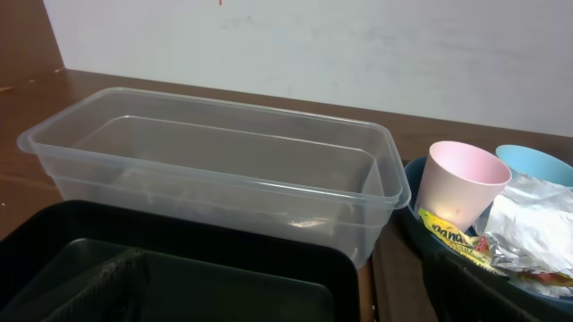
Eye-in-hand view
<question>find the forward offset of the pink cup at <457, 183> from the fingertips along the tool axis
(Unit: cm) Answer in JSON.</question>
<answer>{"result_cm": 15.7}</answer>
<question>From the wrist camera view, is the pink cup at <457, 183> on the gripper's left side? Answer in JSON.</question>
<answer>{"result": false}</answer>
